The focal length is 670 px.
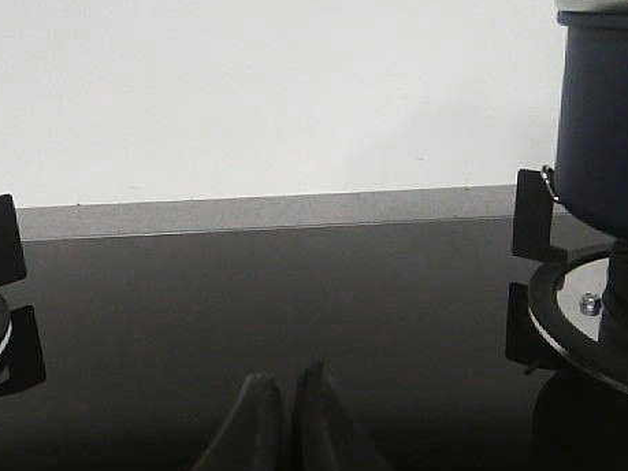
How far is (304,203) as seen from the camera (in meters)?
0.547

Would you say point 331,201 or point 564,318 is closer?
point 564,318

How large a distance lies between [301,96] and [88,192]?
0.646 feet

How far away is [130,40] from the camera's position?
0.520 meters

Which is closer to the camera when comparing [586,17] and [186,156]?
[586,17]

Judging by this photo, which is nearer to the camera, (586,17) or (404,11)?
(586,17)

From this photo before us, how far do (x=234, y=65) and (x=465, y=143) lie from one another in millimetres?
200

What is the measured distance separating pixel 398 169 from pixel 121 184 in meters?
0.234

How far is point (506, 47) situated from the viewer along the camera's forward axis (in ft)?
1.766

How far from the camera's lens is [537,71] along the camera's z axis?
54.6 cm

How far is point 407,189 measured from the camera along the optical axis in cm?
57.5

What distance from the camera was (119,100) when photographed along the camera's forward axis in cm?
53.6

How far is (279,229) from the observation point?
48.8 centimetres

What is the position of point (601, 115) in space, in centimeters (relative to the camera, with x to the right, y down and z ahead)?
(11.3, -4.7, 27.2)

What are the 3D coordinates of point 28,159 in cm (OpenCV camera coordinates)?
(-23.6, -6.3, 55.1)

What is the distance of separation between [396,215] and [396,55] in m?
0.130

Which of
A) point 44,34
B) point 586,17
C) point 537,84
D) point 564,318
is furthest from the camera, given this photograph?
point 537,84

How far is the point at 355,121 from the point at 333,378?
29.1 centimetres

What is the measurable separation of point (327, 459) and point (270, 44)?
1.568 ft

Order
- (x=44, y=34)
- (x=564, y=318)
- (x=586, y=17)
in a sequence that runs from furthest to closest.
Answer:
(x=44, y=34), (x=564, y=318), (x=586, y=17)

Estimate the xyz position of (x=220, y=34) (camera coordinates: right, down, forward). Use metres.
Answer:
(-0.072, -0.156, 0.522)

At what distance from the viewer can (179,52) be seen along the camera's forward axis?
0.525 meters

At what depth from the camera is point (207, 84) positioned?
21.07 inches
